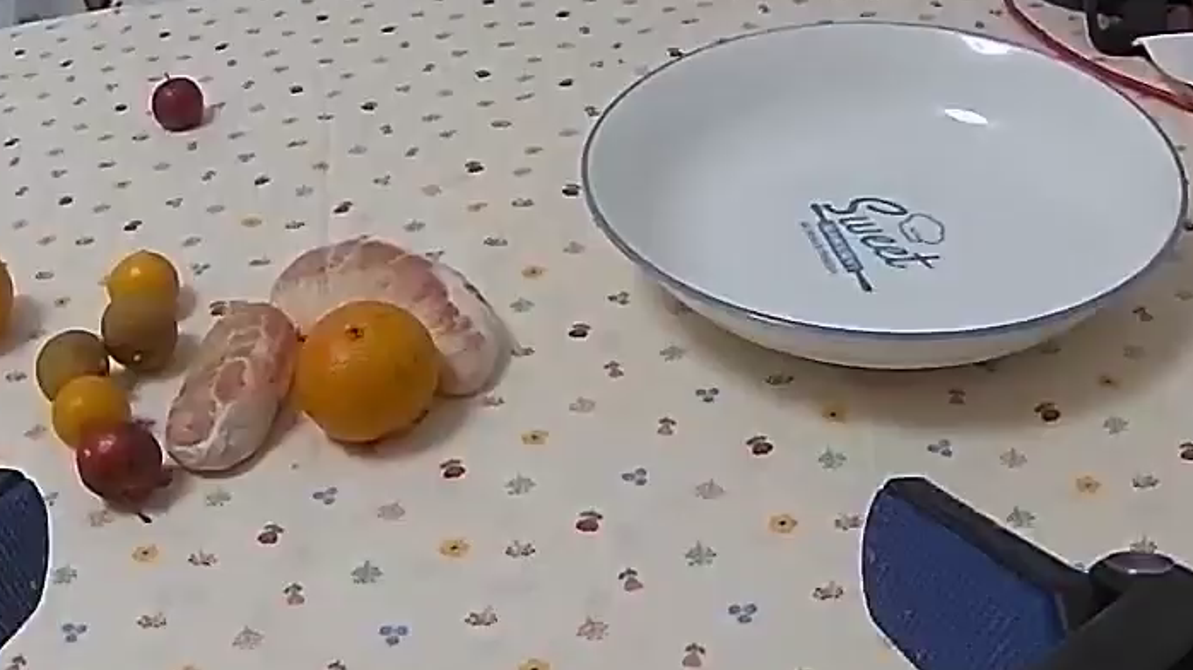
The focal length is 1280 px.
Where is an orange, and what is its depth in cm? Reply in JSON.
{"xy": [370, 364], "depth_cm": 36.1}
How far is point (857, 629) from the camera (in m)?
0.290
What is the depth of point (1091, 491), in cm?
31.3
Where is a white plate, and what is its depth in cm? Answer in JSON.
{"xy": [872, 195], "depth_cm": 44.6}
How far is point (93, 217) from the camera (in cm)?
51.6
